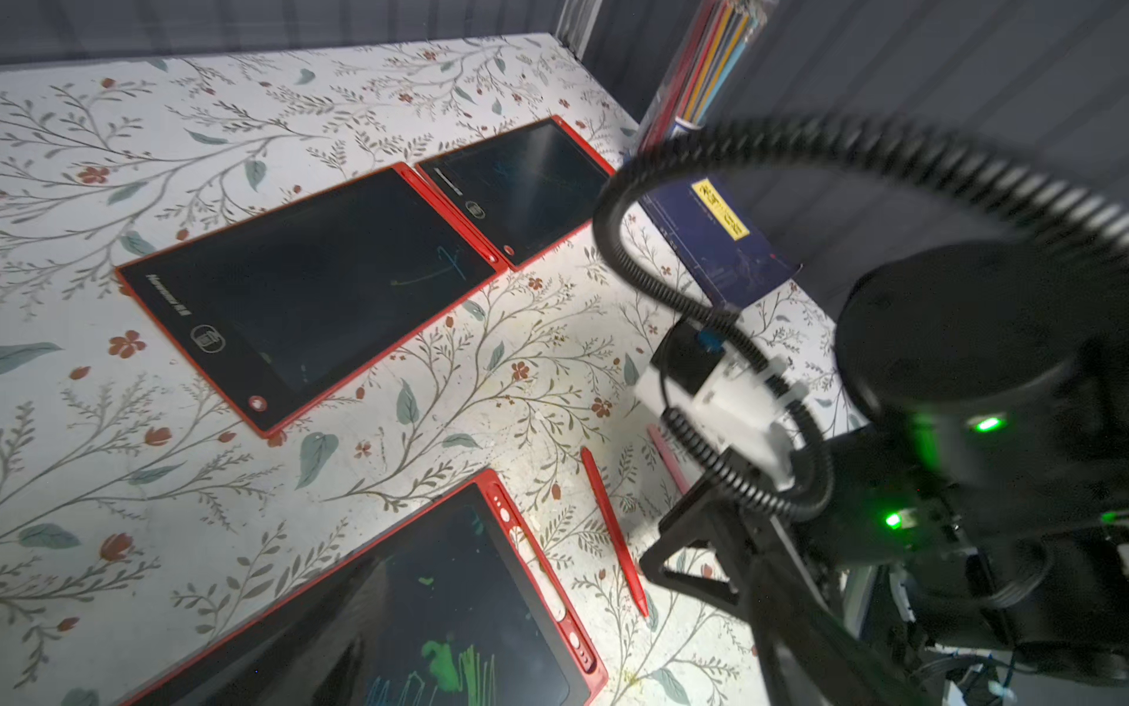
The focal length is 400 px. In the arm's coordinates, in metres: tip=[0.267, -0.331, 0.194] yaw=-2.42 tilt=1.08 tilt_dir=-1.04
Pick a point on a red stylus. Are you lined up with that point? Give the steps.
Red stylus: pixel (614, 531)
Going straight down, the gripper lands at: (462, 608)
Offset right in the image: about 0.103 m
Offset up in the image: about 0.046 m
Image right, in the arm's axes = (cos(yaw), sin(yaw)) = (cos(-2.42), sin(-2.42)) = (-0.751, -0.661)
Image up, in the arm's axes = (-sin(yaw), cos(yaw)) = (0.661, -0.751)
Move = offset right * image right + offset up * image up = 0.103 * (-0.751, -0.661) + 0.046 * (0.661, -0.751) = (-0.047, -0.103) m
Goal = tip + move = (0.267, -0.331) + (-0.047, -0.103) = (0.220, -0.434) m
Length of the move = sqrt((-0.047)^2 + (-0.103)^2) = 0.113 m
Lined up (within 0.02 m)? 0.113 >= 0.02, so no
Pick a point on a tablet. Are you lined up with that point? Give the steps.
Tablet: pixel (428, 610)
Going straight down, the gripper lands at: (462, 608)
Offset right in the image: about -0.018 m
Offset up in the image: about -0.001 m
Image right, in the arm's axes = (cos(yaw), sin(yaw)) = (cos(-2.42), sin(-2.42)) = (-0.751, -0.661)
Image up, in the arm's axes = (-sin(yaw), cos(yaw)) = (0.661, -0.751)
Move = offset right * image right + offset up * image up = -0.018 * (-0.751, -0.661) + (-0.001) * (0.661, -0.751) = (0.013, 0.013) m
Goal = tip + move = (0.267, -0.331) + (0.013, 0.013) = (0.280, -0.318) m
Length of the move = sqrt(0.013^2 + 0.013^2) = 0.018 m
Lined up (within 0.02 m)? 0.018 < 0.02, so yes
